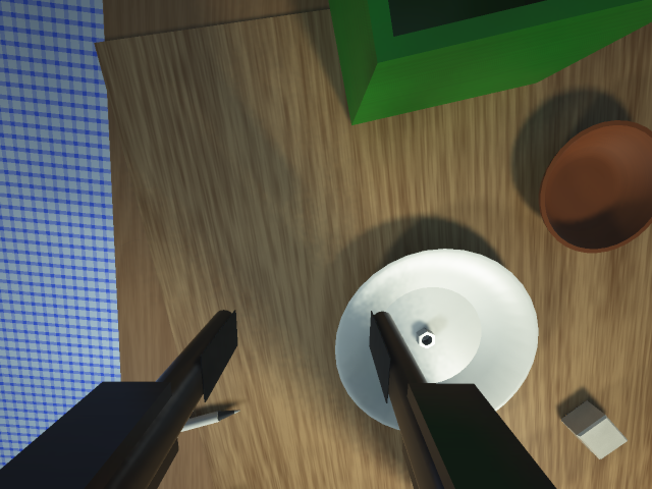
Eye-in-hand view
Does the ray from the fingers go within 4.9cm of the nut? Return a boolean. false
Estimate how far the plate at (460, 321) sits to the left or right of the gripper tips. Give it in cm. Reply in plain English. Something like 12.3cm to the right.
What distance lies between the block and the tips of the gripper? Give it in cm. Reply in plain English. It's 27.0cm.
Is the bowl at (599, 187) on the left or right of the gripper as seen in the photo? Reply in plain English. I'm going with right.
